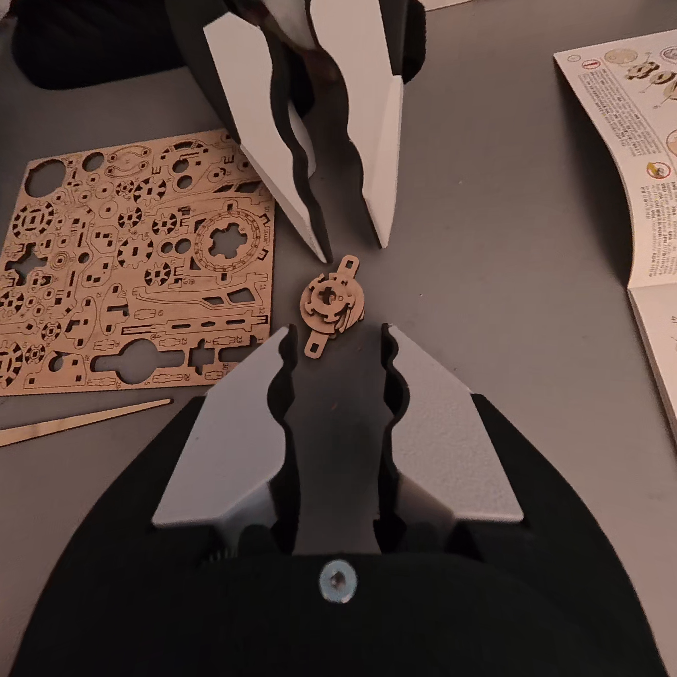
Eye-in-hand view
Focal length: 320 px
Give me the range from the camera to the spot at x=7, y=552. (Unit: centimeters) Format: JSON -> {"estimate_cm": 15.4}
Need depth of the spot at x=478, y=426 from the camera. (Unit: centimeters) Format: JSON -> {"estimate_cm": 8.1}
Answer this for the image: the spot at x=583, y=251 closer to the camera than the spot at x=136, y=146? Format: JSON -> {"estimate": true}
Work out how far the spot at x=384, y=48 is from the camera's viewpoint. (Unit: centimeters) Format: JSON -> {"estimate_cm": 12.5}
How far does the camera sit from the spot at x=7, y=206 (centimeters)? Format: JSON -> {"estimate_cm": 22.9}
